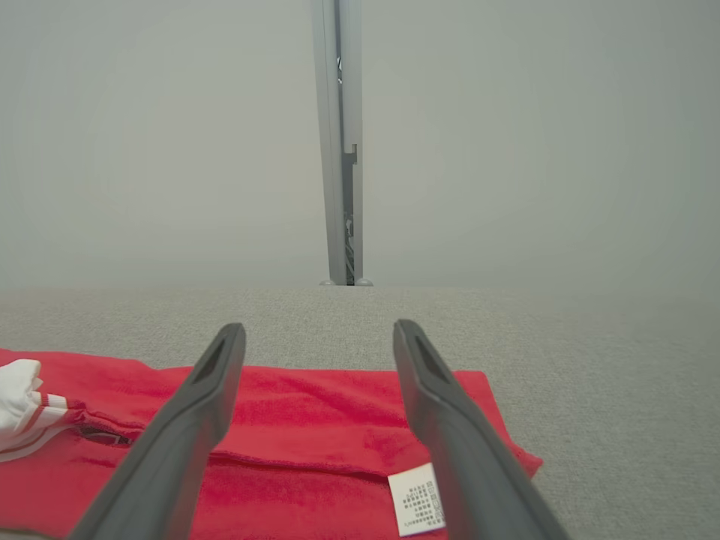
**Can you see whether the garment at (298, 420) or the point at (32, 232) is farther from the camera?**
the point at (32, 232)

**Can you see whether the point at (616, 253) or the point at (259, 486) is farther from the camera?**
the point at (616, 253)

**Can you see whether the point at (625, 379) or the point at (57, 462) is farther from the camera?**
the point at (625, 379)

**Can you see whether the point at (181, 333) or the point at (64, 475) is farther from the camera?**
the point at (181, 333)

